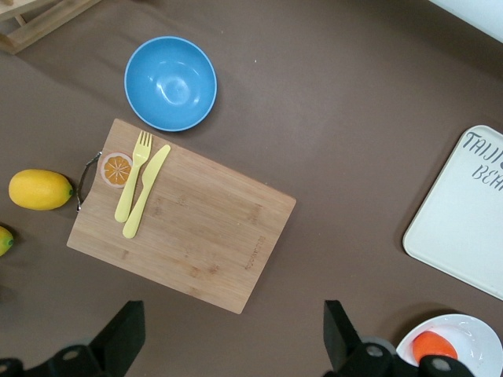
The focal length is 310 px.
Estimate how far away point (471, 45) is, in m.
0.51
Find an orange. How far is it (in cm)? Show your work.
Location: (115, 165)
Edges: (110, 184), (121, 152)
Apparent size = sqrt((121 - 110)^2 + (184 - 152)^2) = 34 px
Real size: about 5.7 cm
Depth = focal length * real size / apparent size = 310 * 5.7 / 34 = 52.0 cm
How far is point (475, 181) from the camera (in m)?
0.55
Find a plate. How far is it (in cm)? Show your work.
Location: (170, 78)
Edges: (170, 36), (170, 130)
Apparent size = 130 - 36 = 94 px
Real size: about 13.6 cm
Depth = focal length * real size / apparent size = 310 * 13.6 / 94 = 44.9 cm
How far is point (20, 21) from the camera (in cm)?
45.6
